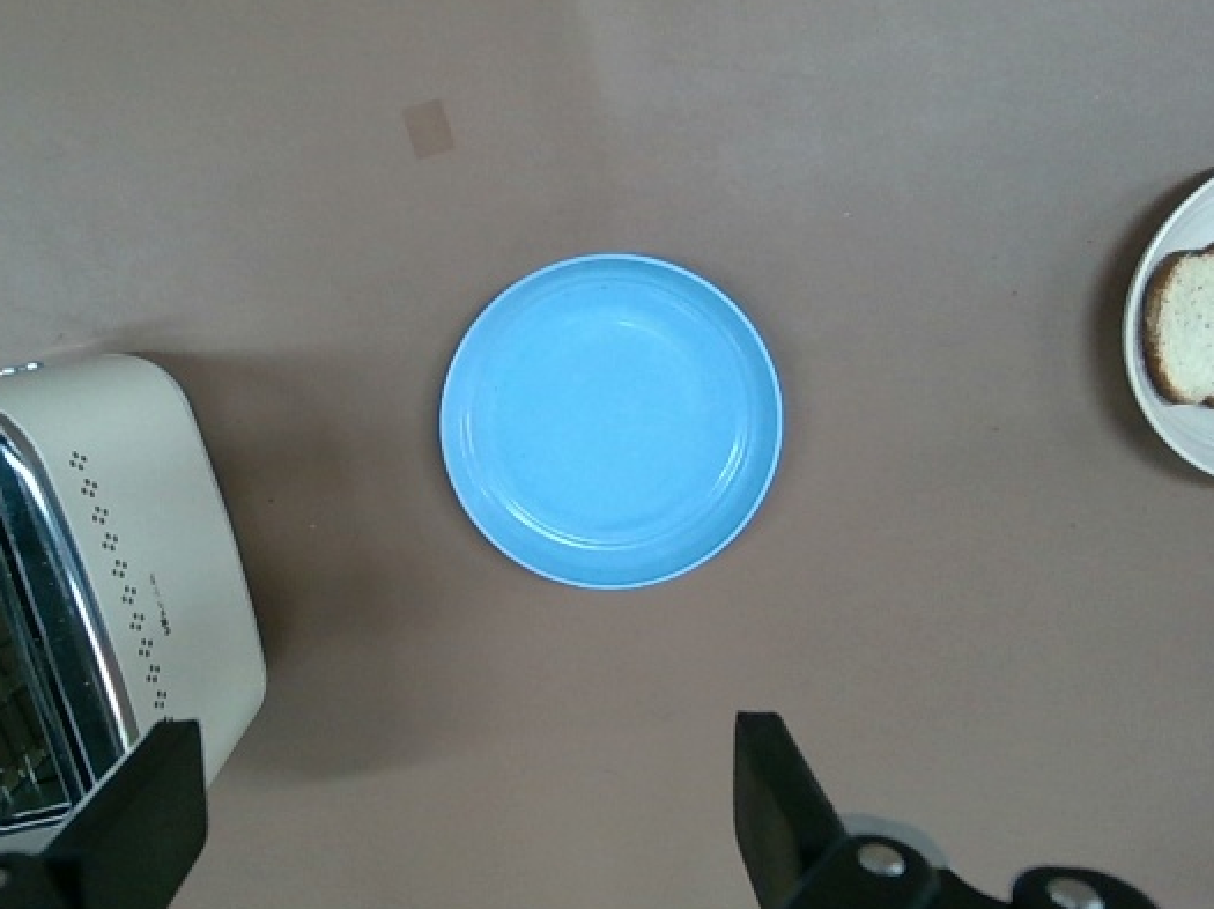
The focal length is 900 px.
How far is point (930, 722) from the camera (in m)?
0.574
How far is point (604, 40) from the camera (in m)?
0.513
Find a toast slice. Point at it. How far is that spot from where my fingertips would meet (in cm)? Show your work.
Where the fingertips would meet: pixel (475, 734), depth ≈ 16.4 cm
Toast slice: pixel (1205, 294), depth ≈ 51.1 cm
Forward = object depth - fingertip depth = 51.1 - 16.4 = 34.7 cm
Right of the fingertips ≈ 39.8 cm
Down from the fingertips ≈ -12.0 cm
Distance = sqrt(forward^2 + right^2 + down^2) = sqrt(34.7^2 + 39.8^2 + (-12.0)^2) = 54.1 cm
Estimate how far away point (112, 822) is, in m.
0.117
